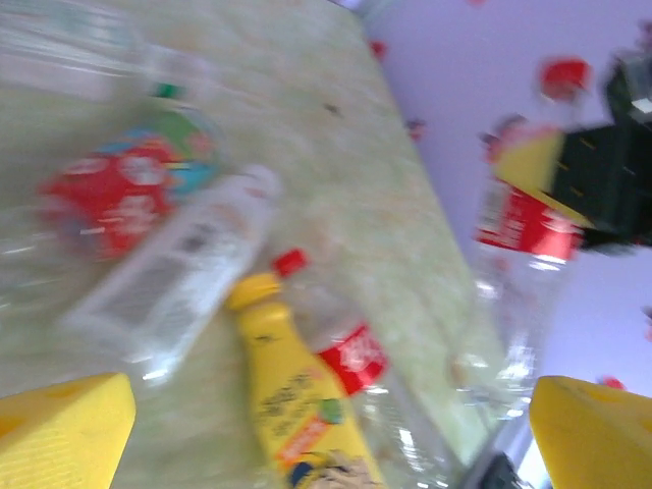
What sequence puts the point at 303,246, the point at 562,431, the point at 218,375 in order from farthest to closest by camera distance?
the point at 303,246 → the point at 218,375 → the point at 562,431

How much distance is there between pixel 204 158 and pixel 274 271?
10.9 centimetres

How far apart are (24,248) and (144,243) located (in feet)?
0.24

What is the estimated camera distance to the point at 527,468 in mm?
557

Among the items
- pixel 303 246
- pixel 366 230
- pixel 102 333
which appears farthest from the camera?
pixel 366 230

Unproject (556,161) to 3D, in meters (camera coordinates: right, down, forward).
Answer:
(0.132, -0.047, 0.227)

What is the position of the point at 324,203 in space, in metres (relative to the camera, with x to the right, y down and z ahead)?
(-0.002, -0.047, 0.466)

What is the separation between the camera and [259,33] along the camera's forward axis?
0.50 meters

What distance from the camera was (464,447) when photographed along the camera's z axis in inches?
18.79

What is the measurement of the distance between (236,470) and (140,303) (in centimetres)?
15.3

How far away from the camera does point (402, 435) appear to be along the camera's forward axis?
415 millimetres

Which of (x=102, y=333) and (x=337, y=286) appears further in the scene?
(x=337, y=286)

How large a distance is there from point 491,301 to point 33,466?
10.50 inches

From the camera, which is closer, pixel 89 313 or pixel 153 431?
pixel 89 313

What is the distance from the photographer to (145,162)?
257 mm

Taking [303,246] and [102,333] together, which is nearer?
[102,333]

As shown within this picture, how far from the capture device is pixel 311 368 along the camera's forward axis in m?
0.29

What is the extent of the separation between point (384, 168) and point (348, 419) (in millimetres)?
390

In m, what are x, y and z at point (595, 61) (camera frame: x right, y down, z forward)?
(0.382, -0.259, 0.562)

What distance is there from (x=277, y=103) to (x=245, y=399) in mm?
331

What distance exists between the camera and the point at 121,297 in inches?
8.58

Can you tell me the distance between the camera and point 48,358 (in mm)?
236

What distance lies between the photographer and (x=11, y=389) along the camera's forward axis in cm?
22.0
